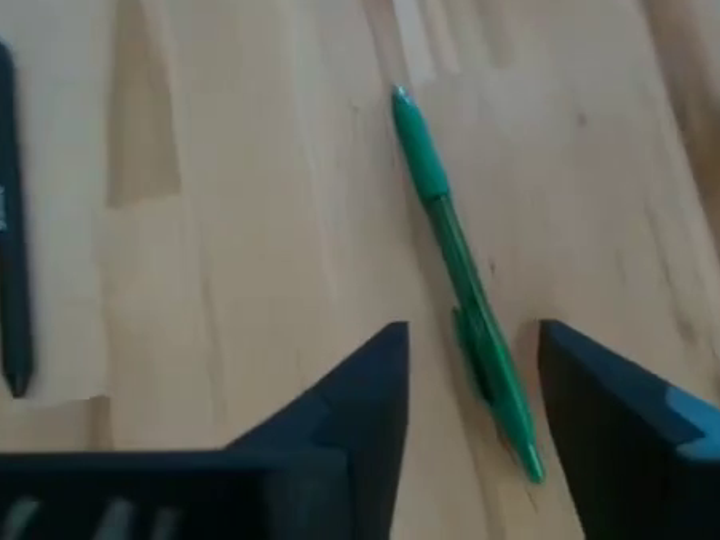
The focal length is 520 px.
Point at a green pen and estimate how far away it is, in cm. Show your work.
Pixel: (479, 334)
Opposite edges: (392, 93), (532, 479)
Apparent span = √((532 − 392)² + (479 − 93)²) = 411 px
True span ≈ 14.1 cm
Depth = focal length × true span / apparent span = 520 × 14.1 / 411 = 17.8 cm
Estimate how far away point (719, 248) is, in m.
0.173
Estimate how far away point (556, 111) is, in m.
0.186
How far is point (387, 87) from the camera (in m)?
0.194
